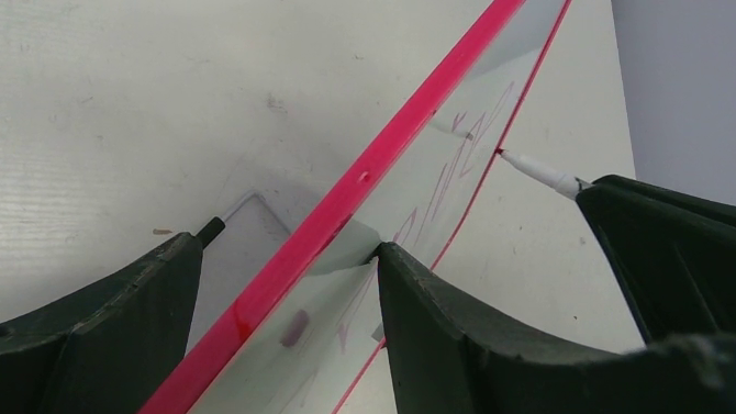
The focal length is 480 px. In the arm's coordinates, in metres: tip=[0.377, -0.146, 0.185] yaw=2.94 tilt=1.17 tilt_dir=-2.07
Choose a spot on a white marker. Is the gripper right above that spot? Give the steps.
White marker: pixel (559, 180)
Going straight down, the gripper lands at: (286, 248)
Gap right in the image ~ 0.131 m
Gap up in the image ~ 0.036 m
Image right, in the arm's axes = (cos(yaw), sin(yaw)) = (cos(2.94), sin(2.94)) = (-0.980, 0.200)
Image up, in the arm's axes = (-sin(yaw), cos(yaw)) = (-0.200, -0.980)
Move = gap right * image right + gap up * image up = 0.131 * (-0.980, 0.200) + 0.036 * (-0.200, -0.980) = (-0.136, -0.009) m
New position = tip + move = (0.377, -0.146) + (-0.136, -0.009) = (0.241, -0.155) m
Length of the move = sqrt((-0.136)**2 + (-0.009)**2) = 0.136 m
Lined up (within 0.02 m)? 0.136 >= 0.02, so no
